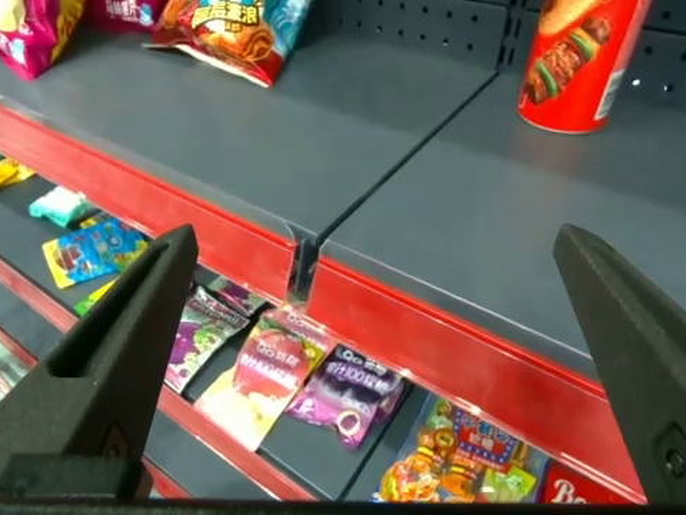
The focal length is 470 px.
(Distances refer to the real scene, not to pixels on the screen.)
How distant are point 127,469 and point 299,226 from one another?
20.4 centimetres

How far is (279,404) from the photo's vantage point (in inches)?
25.41

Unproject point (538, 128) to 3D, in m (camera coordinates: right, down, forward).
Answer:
(0.149, -0.098, 0.361)

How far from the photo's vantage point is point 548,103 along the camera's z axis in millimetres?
345

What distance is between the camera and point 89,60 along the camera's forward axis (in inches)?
18.60

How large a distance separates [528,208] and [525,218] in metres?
0.01

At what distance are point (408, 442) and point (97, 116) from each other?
0.49 metres

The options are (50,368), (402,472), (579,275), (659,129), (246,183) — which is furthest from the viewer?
(402,472)

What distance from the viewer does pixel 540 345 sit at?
21.2 cm

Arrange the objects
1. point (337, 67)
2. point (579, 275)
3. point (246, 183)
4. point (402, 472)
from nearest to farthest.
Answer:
1. point (579, 275)
2. point (246, 183)
3. point (337, 67)
4. point (402, 472)

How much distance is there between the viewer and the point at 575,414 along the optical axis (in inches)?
8.02

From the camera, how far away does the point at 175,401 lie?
2.215ft

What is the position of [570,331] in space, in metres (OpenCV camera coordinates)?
(0.104, 0.034, 0.215)

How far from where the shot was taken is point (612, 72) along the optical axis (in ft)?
1.06

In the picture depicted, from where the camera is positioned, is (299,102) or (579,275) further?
(299,102)

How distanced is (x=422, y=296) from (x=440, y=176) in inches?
4.18

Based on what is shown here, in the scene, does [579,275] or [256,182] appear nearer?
[579,275]

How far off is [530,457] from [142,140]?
54.1cm

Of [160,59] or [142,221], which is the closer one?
[142,221]

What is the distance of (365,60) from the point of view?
0.46 m

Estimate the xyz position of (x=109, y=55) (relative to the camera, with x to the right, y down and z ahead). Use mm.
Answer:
(-238, -207, 483)

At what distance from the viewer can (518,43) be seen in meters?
0.43

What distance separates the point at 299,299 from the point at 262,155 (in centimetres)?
11.8
